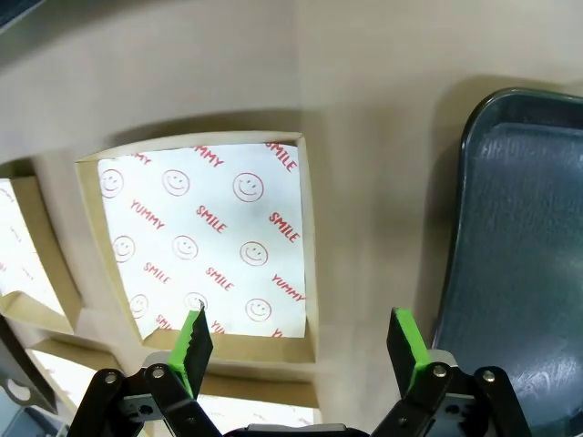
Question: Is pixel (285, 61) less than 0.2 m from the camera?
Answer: Yep.

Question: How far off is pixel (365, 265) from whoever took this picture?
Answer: ~0.196 m.

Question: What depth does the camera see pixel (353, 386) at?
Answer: ~0.250 m.

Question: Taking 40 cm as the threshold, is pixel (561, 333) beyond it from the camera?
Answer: Nope.

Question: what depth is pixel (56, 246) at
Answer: ~0.223 m.

